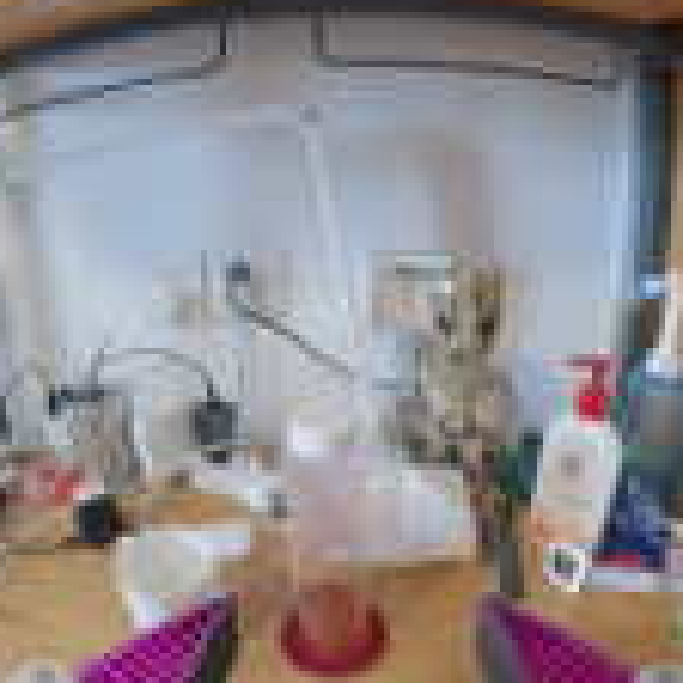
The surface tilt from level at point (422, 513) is 64°.
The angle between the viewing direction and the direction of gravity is 70°.
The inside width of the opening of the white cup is 0.071 m.
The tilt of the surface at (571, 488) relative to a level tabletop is 90°.
